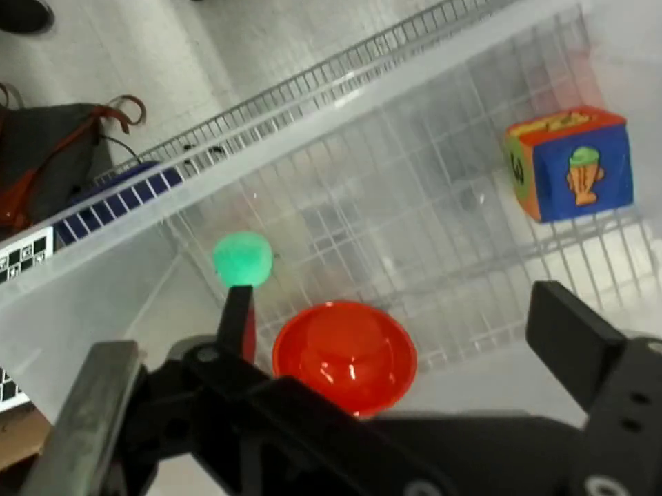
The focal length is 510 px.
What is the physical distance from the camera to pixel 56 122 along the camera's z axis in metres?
1.247

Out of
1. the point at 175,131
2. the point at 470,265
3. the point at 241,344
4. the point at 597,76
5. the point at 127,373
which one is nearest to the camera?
the point at 127,373

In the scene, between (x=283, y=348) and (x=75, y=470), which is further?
(x=283, y=348)

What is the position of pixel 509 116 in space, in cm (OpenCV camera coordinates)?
(17.3, -12.8, 50.2)

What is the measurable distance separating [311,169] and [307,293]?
0.152 metres

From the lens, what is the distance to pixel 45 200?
3.678ft

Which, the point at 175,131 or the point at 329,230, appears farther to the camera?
the point at 175,131

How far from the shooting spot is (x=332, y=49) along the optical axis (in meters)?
1.213

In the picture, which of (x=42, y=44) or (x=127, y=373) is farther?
(x=42, y=44)

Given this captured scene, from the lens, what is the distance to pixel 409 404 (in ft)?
1.942

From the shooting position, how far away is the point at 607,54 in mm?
463

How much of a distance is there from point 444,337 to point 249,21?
3.084 feet

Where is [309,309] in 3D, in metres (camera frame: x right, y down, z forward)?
(-0.025, 0.069, 0.563)

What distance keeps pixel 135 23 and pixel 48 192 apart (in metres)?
0.464

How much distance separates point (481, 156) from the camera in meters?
0.519

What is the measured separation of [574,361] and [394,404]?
0.446 meters

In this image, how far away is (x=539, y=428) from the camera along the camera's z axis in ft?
0.315

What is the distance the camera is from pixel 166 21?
1214 millimetres

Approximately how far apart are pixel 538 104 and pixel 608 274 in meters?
0.210

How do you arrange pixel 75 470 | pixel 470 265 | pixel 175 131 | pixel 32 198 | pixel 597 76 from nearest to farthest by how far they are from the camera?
pixel 75 470 → pixel 597 76 → pixel 470 265 → pixel 32 198 → pixel 175 131

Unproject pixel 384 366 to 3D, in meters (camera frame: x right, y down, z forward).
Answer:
(0.060, 0.135, 0.581)

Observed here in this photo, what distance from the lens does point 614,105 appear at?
1.585 ft

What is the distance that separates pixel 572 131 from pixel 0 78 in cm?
141.2
